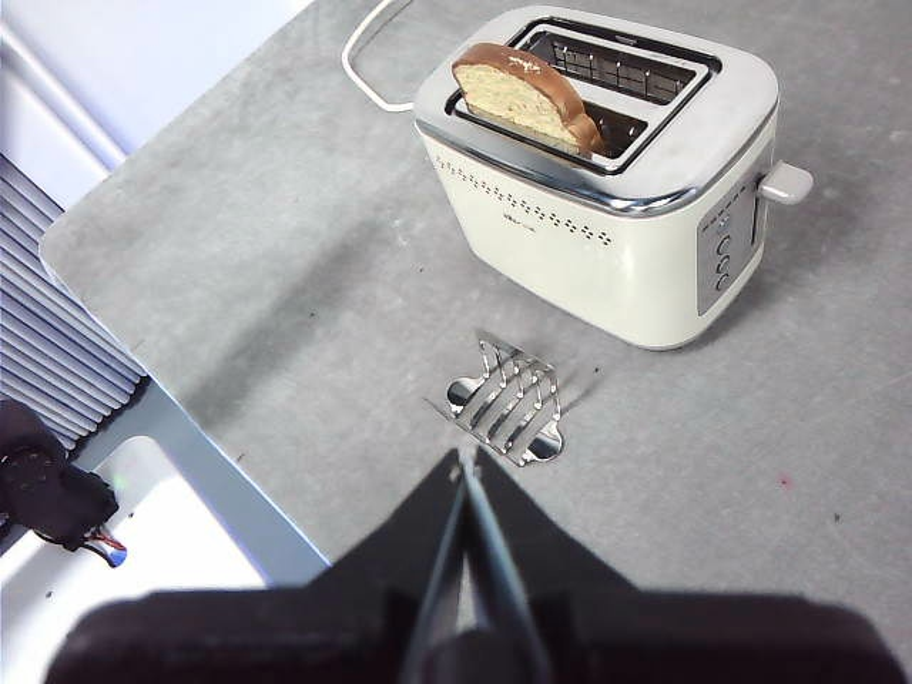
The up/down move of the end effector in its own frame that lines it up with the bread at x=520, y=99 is 67 mm up.
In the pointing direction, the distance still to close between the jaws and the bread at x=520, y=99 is 335 mm.
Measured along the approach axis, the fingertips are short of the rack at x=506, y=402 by 377 mm.
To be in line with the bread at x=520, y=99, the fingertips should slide 34 mm to the right.
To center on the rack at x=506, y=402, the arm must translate right.
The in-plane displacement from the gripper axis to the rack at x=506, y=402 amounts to 33 mm to the right and 171 mm down.
